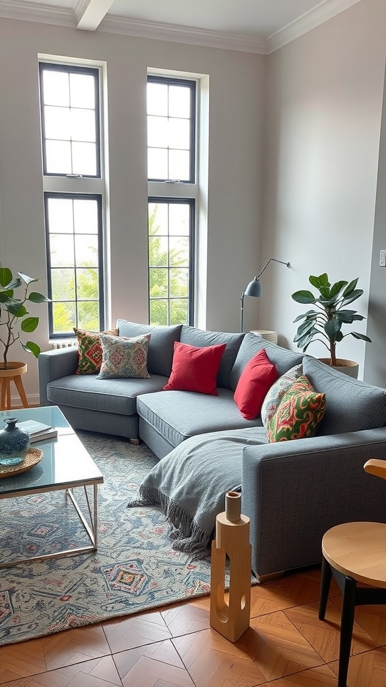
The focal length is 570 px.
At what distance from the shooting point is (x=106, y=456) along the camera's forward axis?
154 inches

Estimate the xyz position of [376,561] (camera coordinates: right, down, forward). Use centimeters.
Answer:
(60, 70, 184)

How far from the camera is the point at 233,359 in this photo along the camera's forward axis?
4090mm

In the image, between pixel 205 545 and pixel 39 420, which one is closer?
pixel 205 545

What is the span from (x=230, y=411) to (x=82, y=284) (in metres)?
2.27

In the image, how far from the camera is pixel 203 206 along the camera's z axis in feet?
17.7

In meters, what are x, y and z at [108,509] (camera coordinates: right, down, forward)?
(-0.47, 0.92, 3.14)

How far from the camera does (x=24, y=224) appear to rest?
4.77 m

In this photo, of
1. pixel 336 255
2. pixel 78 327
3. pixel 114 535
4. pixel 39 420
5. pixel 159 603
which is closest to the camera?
pixel 159 603

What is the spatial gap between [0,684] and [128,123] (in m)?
4.33

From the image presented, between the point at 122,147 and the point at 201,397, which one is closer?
the point at 201,397

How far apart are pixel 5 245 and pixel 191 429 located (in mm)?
2494

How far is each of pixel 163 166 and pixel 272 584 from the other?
3.98 metres

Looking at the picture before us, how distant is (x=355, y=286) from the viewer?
4.04 m

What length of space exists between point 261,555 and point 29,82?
4.07 meters

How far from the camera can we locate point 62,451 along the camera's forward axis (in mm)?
2908

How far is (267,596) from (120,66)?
14.1 ft

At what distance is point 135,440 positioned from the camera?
162 inches

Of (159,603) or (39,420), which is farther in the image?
(39,420)

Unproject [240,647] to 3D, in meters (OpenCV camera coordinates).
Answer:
(0.18, 1.12, 2.10)

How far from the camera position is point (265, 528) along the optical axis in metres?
2.38

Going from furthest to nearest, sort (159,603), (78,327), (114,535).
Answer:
(78,327) → (114,535) → (159,603)

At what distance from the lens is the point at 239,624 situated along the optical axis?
2.12m
